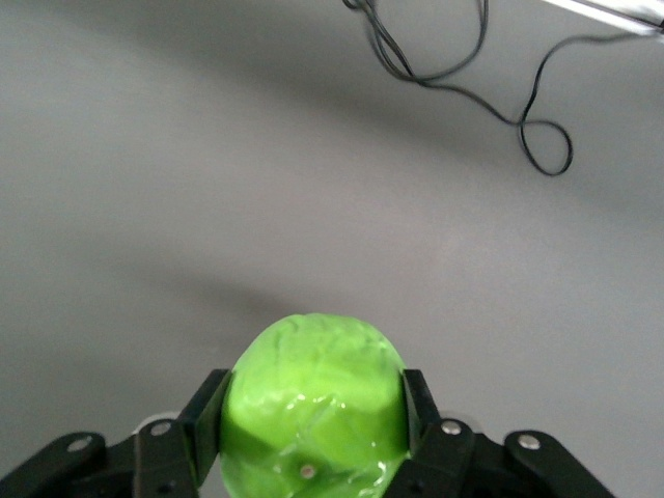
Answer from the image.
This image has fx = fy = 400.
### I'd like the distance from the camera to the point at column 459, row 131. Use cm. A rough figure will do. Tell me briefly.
Depth: 45 cm.

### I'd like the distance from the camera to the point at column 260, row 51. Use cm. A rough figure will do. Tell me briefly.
Depth: 45 cm.

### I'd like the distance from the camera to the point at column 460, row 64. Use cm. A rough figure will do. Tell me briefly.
Depth: 44 cm.

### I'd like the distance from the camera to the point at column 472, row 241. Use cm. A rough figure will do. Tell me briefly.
Depth: 46 cm.

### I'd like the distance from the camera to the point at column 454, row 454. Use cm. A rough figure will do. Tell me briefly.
Depth: 10 cm.

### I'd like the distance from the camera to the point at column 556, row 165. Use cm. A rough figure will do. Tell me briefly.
Depth: 45 cm.

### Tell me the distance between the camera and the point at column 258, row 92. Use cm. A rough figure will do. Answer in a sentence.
It's 45 cm away.

